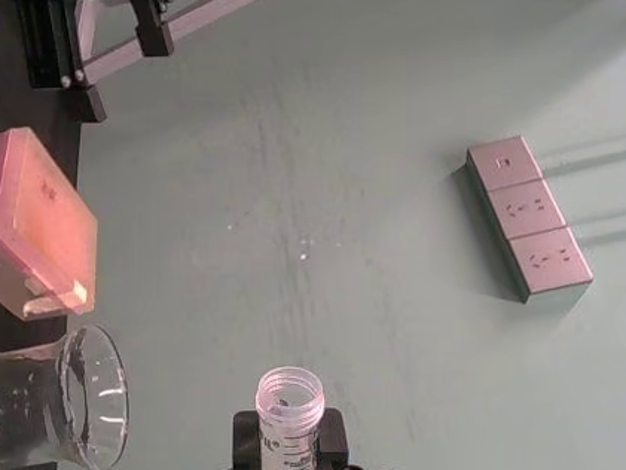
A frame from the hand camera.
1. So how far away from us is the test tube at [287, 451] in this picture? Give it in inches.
5.8 in
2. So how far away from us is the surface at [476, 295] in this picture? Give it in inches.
32.6 in
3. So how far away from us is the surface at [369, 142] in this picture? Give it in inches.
38.3 in
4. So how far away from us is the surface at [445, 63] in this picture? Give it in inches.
41.1 in
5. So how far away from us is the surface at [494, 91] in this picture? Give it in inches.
39.4 in
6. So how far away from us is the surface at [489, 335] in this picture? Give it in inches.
31.4 in
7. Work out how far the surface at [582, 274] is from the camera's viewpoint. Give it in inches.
31.1 in
